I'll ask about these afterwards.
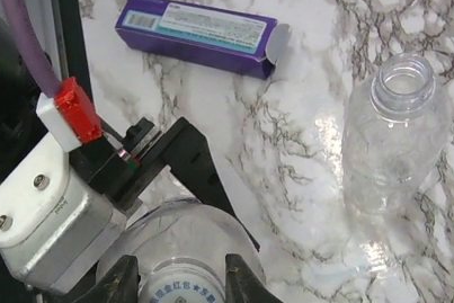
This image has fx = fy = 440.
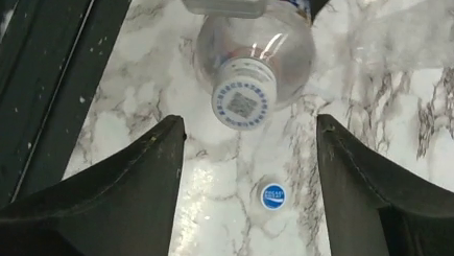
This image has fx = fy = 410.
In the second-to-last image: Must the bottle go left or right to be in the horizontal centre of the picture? Left
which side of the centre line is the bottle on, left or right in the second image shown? Right
